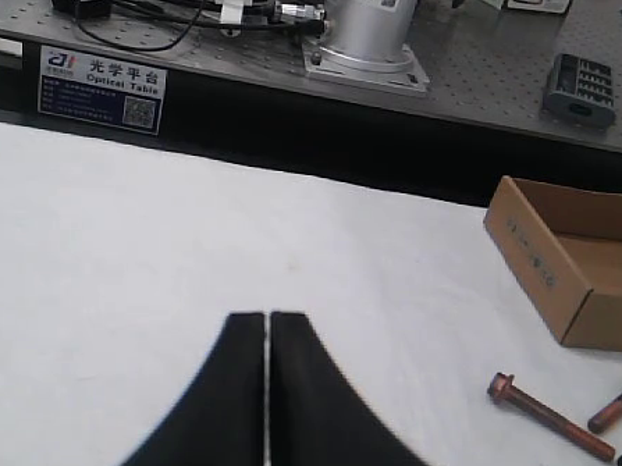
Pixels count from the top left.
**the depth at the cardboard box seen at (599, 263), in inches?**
23.6 in

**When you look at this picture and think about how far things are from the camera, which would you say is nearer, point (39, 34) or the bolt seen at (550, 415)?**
the bolt seen at (550, 415)

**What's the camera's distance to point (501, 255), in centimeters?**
57.4 cm

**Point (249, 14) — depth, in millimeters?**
698 mm

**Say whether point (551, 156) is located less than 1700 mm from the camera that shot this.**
yes

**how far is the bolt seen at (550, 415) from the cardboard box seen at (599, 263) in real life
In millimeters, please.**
219 mm

